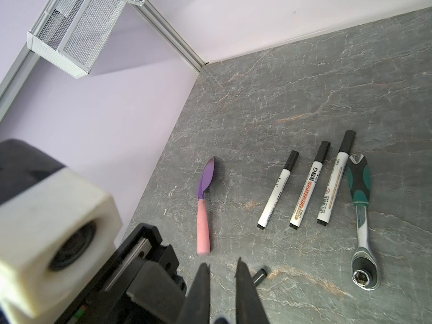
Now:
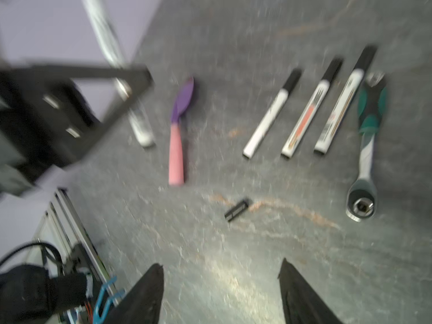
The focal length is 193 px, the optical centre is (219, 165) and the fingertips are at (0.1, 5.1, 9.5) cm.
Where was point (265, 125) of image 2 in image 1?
[274, 198]
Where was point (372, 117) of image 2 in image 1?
[360, 191]
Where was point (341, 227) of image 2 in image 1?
[353, 296]
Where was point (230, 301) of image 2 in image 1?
out of view
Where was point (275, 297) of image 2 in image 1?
out of view
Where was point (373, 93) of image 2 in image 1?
[357, 171]
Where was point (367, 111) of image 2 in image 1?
[356, 186]
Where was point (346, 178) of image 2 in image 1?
[349, 246]
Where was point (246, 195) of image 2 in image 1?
[265, 263]
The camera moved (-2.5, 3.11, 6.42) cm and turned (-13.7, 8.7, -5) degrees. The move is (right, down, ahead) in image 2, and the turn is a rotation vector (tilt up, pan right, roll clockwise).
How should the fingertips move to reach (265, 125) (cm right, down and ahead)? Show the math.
Match in image 1: (274, 198)
Lens distortion: small, but non-square pixels can throw off triangulation
Depth by eye ≈ 27.7 cm
Right of the camera ≈ 6.6 cm
Down from the camera ≈ -5.4 cm
Offset = (right, down, depth) - fingertips = (6.6, -5.4, 27.7) - (0.1, 5.1, 9.5) = (6.5, -10.5, 18.2) cm
Would the fingertips close on that exact spot? no
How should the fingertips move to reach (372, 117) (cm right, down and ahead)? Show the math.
Match in image 1: (360, 191)
Lens distortion: small
With the camera's turn undone = (360, 191) rotated by (13.7, -8.7, 5) degrees = (318, 154)
Shift in x = 318 - 372 = -54 px
Pixels from centre = 318 - 219 = 99 px
Depth = (focal length × move right - pixels from centre × move ahead) / shift = (193 × (-2.5) - 99 × 6.42) / (-54) = (-482.5 - 635.58) / (-54) = -1118.08 / (-54) = 20.7 cm
Right of the camera ≈ 16.5 cm
Down from the camera ≈ -4.9 cm
Offset = (right, down, depth) - fingertips = (16.5, -4.9, 20.7) - (0.1, 5.1, 9.5) = (16.4, -10.0, 11.2) cm
Would the fingertips close on that exact spot? no
